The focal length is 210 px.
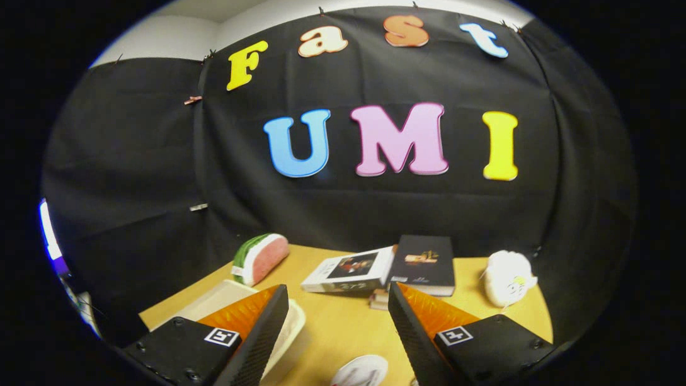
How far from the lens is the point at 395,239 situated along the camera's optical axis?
2.650 feet

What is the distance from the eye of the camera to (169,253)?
75.2cm

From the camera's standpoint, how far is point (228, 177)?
983 millimetres

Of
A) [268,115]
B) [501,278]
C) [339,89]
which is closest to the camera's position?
[501,278]

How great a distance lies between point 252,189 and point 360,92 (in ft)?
2.256

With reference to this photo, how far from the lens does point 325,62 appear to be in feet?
2.356

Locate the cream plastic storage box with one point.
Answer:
(230, 298)

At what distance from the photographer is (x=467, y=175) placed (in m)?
0.667

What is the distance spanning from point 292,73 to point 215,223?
1.001 metres

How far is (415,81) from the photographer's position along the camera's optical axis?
0.639m

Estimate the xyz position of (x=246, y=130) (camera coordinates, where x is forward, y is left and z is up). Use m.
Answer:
(0.908, 0.477, 0.365)

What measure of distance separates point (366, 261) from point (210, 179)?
1.011m

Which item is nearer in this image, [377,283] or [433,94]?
[377,283]

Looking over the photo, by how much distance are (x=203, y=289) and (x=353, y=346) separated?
1.928 feet

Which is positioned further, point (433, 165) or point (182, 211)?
point (182, 211)

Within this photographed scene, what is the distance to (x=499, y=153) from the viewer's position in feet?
1.984

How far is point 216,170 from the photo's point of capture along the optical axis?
3.292 feet

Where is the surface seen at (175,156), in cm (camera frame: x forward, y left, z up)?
(86.8, 94.5, 25.3)
